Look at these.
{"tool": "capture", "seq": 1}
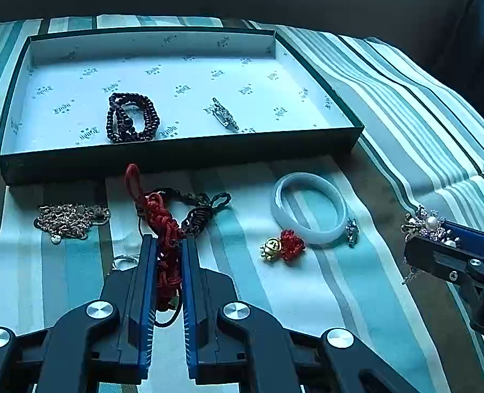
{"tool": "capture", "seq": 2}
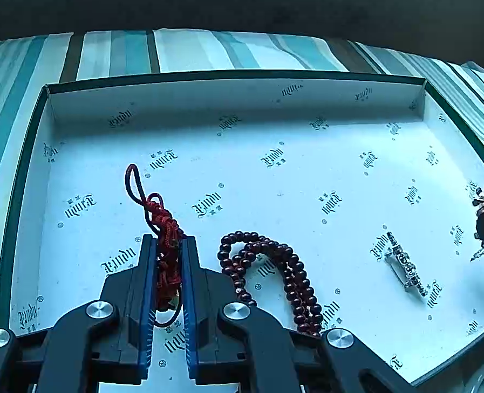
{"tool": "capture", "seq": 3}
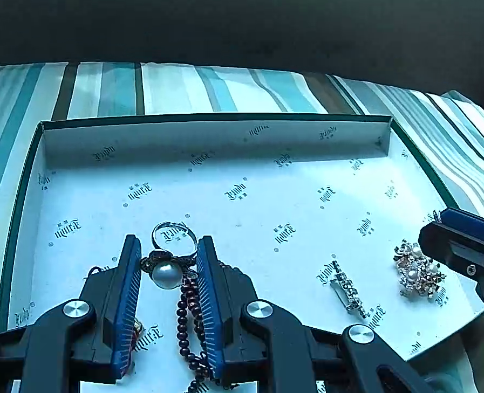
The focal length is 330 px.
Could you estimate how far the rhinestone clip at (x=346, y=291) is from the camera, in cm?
20.6

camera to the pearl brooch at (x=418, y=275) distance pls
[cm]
21.8

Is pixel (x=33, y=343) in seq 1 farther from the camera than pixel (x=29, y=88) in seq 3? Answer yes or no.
No

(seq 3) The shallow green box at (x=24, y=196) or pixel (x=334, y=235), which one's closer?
shallow green box at (x=24, y=196)

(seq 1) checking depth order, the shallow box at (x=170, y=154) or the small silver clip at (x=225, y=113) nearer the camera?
shallow box

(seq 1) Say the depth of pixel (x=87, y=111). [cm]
28.5

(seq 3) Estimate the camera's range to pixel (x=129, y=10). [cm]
50.7

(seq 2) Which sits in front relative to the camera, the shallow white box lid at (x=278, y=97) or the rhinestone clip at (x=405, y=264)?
rhinestone clip

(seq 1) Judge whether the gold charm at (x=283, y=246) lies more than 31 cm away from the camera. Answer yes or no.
No

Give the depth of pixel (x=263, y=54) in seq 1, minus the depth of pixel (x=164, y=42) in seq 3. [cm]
-13.9

